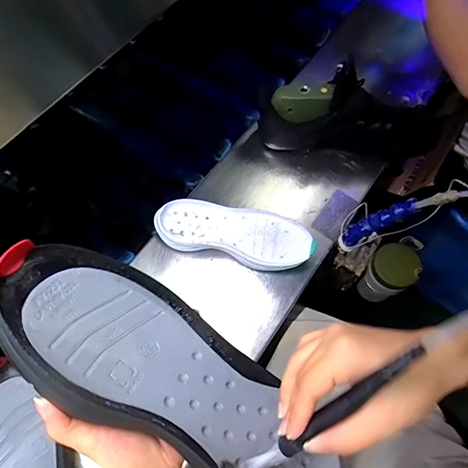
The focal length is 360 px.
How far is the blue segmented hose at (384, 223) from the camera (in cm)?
50.2
